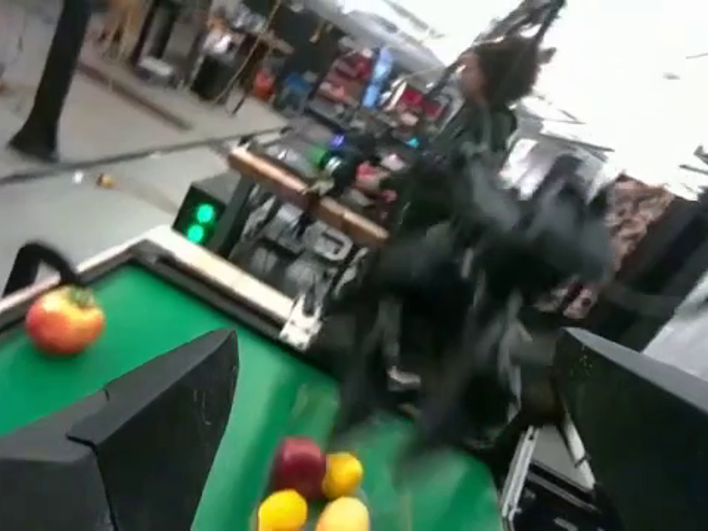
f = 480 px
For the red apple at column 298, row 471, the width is 0.06m.
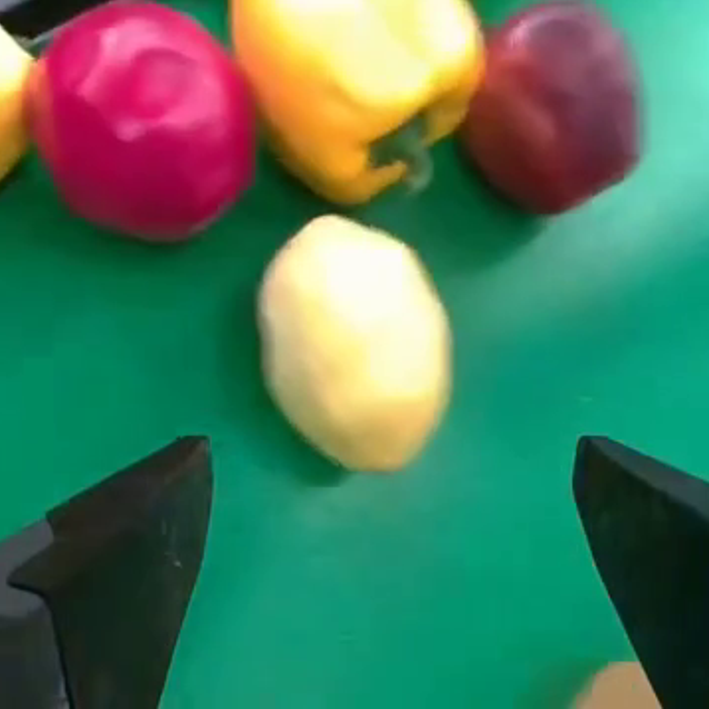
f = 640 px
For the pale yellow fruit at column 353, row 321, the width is 0.06m.
